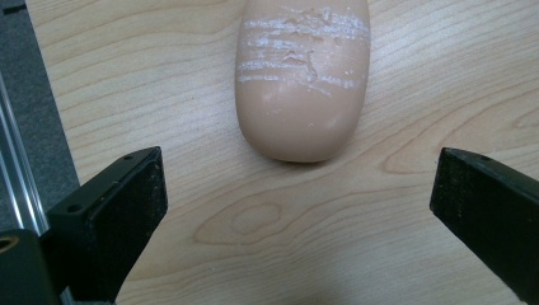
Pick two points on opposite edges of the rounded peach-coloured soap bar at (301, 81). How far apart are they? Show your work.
Real span ≈ 5.5 cm
Opposite edges: (235, 81), (366, 81)
Span in pixels = 366 − 235 = 131 px
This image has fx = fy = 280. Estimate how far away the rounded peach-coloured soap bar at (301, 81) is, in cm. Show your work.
Depth = focal length × real span ÷ span in pixels = 280 × 5.5 ÷ 131 = 11.8 cm
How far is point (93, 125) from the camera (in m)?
0.140
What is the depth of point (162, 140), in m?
0.138
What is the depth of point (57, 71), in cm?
14.2
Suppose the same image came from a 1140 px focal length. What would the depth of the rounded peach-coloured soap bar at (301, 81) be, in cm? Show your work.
Depth = focal length × real span ÷ span in pixels = 1140 × 5.5 ÷ 131 = 47.9 cm
